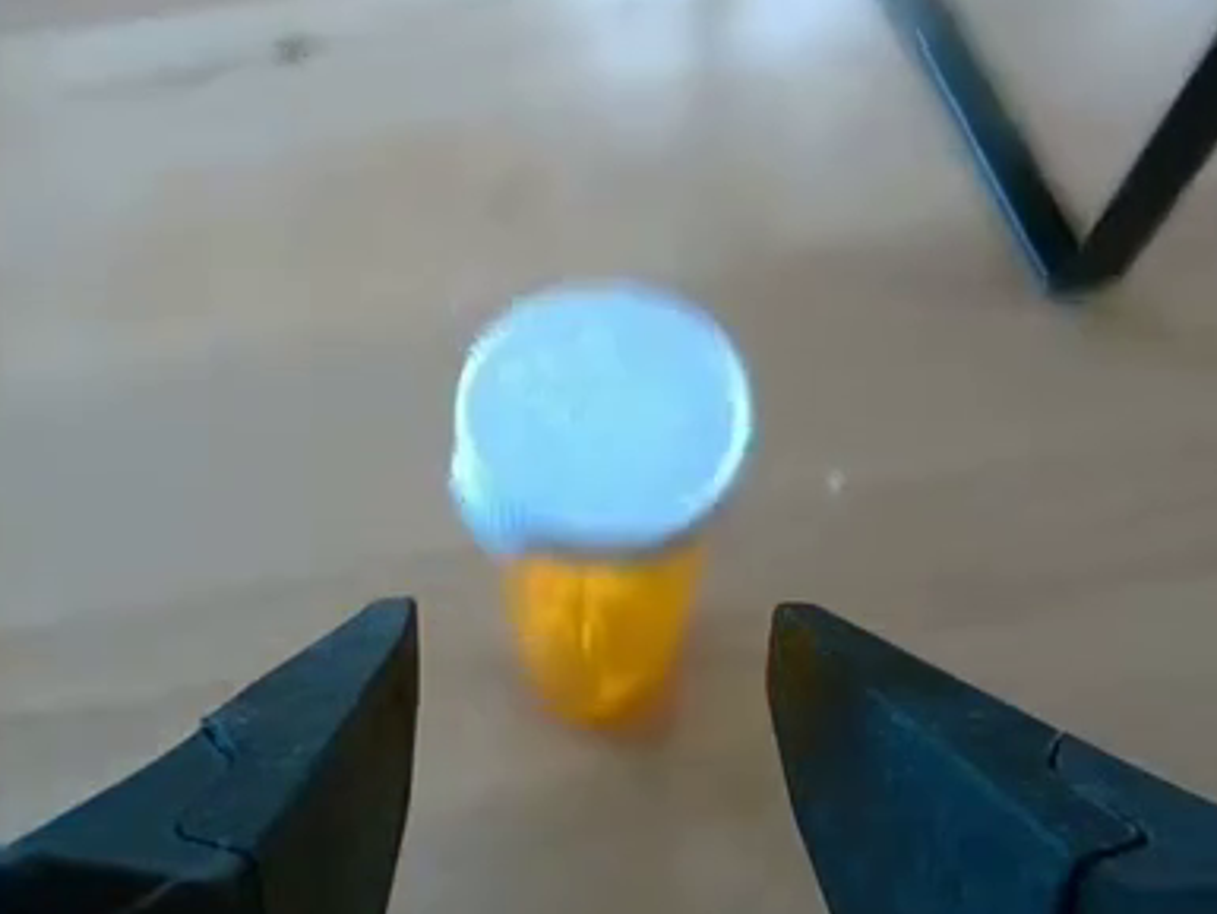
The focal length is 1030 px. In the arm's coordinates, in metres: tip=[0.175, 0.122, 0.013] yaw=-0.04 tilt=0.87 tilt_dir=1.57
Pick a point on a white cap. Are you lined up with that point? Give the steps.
White cap: at (599, 390)
Where the gripper would land, going straight down: (613, 652)
Gap right in the picture ≈ -0.001 m
Gap up in the picture ≈ 0.017 m
Picture right, in the arm's axes = (cos(yaw), sin(yaw)) = (cos(-0.04), sin(-0.04)) = (0.999, -0.040)
Picture up, in the arm's axes = (-sin(yaw), cos(yaw)) = (0.040, 0.999)
Move = gap right × picture right + gap up × picture up = -0.001 × (0.999, -0.040) + 0.017 × (0.040, 0.999) = (0.000, 0.017) m
New position = tip + move = (0.175, 0.122) + (0.000, 0.017) = (0.175, 0.139) m
Distance to move = √(0.000² + 0.017²) = 0.017 m
Lined up (within 0.02 m)? 0.017 < 0.02, so yes
